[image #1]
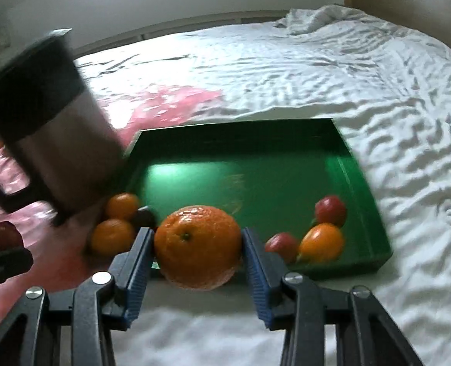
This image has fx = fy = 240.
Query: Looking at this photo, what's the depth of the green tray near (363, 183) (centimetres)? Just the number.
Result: 23.3
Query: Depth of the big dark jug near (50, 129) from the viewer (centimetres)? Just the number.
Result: 19.0
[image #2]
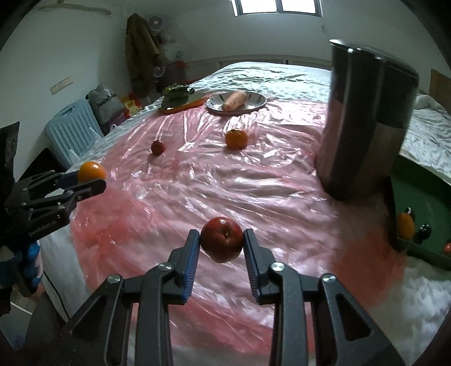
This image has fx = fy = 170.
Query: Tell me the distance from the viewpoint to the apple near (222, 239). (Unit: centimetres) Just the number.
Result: 10.8
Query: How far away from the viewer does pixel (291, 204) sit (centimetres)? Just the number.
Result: 21.6
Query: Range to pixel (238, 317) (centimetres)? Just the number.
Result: 12.2
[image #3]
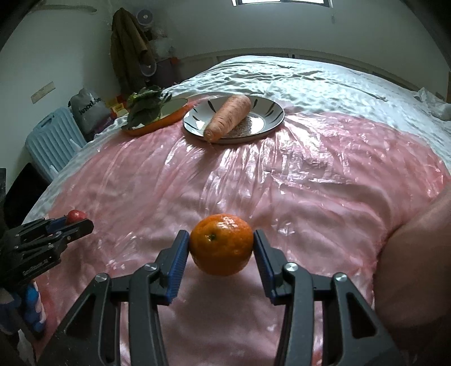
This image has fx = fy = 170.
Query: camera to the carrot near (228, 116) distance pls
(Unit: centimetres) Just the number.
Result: 25.6
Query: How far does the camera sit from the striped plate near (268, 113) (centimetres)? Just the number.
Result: 31.8
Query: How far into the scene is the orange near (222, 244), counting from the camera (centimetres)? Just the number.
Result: 9.9
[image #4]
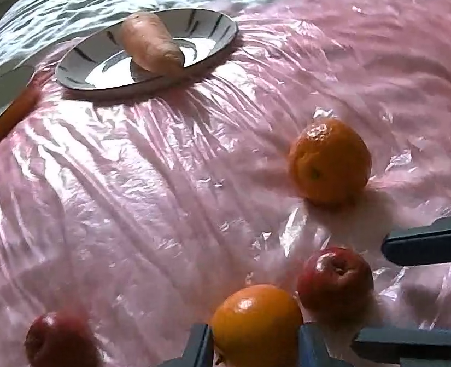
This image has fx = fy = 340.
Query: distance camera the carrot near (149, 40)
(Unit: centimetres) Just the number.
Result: 26.5
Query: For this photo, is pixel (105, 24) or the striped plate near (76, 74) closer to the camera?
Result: striped plate near (76, 74)
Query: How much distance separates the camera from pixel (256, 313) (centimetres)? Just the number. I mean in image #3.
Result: 10.1
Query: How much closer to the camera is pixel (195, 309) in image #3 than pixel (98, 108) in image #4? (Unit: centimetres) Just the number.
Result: 14.3
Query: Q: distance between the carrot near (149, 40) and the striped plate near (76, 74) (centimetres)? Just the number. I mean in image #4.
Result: 11.1
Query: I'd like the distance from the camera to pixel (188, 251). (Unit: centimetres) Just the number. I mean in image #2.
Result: 9.4
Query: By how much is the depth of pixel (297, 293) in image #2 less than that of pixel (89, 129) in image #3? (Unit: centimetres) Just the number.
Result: 100.2
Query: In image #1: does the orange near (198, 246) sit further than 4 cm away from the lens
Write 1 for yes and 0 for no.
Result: 1
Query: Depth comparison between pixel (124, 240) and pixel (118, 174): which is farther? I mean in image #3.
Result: pixel (118, 174)
